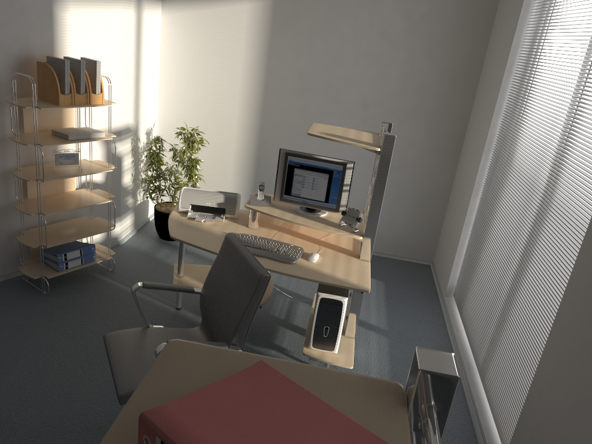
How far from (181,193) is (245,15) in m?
2.01

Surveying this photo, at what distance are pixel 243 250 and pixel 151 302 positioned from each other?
5.60 ft

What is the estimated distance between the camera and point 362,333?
3881 mm

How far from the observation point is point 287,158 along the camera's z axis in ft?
11.4

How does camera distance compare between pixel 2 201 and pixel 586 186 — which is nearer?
pixel 586 186

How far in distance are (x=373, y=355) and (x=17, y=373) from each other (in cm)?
227

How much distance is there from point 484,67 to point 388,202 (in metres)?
1.51

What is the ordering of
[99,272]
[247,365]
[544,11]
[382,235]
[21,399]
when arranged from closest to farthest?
[247,365], [21,399], [544,11], [99,272], [382,235]

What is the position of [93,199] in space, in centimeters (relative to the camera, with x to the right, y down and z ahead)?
(-158, -18, 401)

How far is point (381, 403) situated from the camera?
36.7 inches

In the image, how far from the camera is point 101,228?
4.11 meters

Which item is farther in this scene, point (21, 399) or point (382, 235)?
point (382, 235)

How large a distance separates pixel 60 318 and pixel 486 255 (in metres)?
3.05

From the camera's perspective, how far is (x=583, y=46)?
2969mm

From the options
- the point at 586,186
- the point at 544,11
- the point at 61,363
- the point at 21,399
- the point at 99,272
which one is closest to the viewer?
the point at 586,186

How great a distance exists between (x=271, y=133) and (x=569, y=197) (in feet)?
10.1

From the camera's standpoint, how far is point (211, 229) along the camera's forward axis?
11.5 feet

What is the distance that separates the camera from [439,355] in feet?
3.09

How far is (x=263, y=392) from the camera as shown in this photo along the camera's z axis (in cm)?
85

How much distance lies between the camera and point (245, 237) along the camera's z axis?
3369 millimetres

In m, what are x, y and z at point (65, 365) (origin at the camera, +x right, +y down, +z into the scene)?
(-1.40, 0.87, 3.11)

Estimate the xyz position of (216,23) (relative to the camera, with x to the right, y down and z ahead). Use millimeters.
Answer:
(-741, -1846, 4779)

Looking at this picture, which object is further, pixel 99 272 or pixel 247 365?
pixel 99 272
